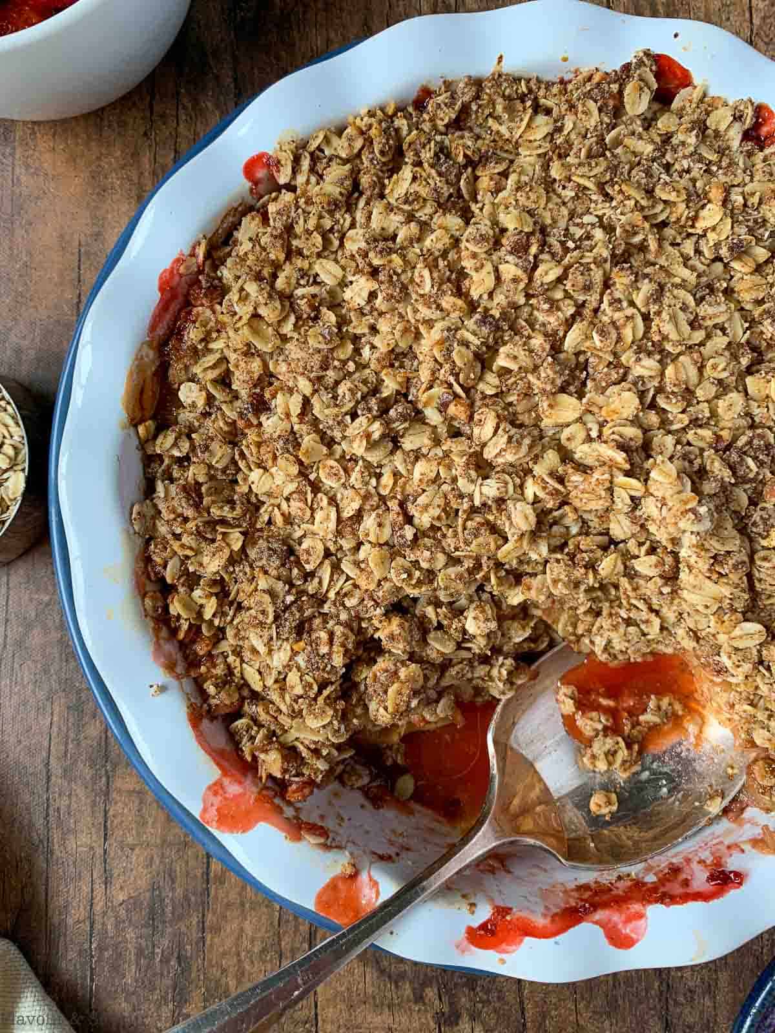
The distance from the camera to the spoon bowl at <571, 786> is 39.1 cm.
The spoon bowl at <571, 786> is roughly 5.7 cm across.
